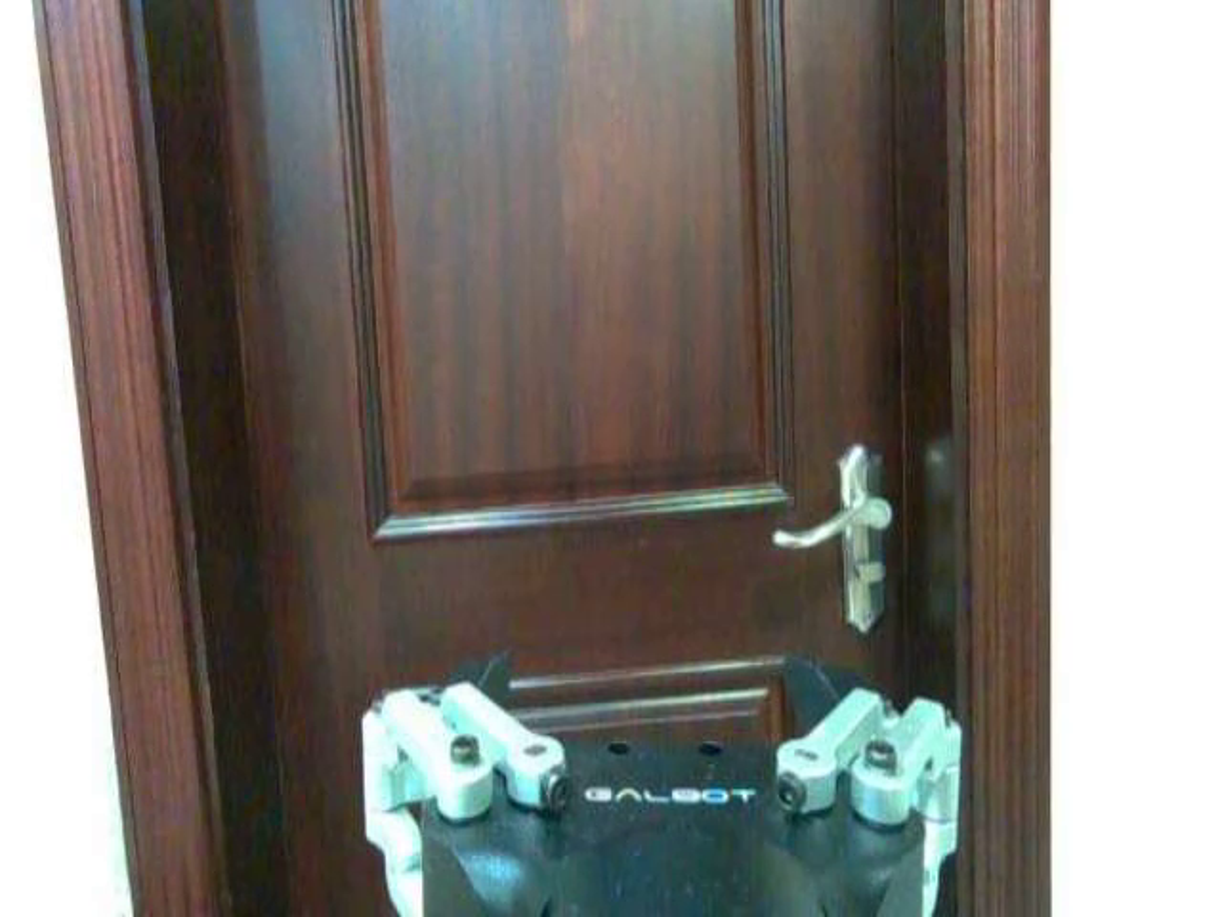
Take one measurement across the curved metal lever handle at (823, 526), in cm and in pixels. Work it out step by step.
Actual span ≈ 11.6 cm
Opposite edges: (773, 540), (891, 508)
Apparent span = √((891 - 773)² + (540 - 508)²) = 122 px
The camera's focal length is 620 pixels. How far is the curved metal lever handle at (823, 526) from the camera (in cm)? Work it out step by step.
Depth = focal length · actual span / apparent span = 620 · 11.6 / 122 = 59.0 cm
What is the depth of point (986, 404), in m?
0.531
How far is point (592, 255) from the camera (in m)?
0.631
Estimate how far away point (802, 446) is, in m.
0.641
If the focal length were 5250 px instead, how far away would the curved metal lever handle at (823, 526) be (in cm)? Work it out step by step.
Depth = focal length · actual span / apparent span = 5250 · 11.6 / 122 = 499.2 cm
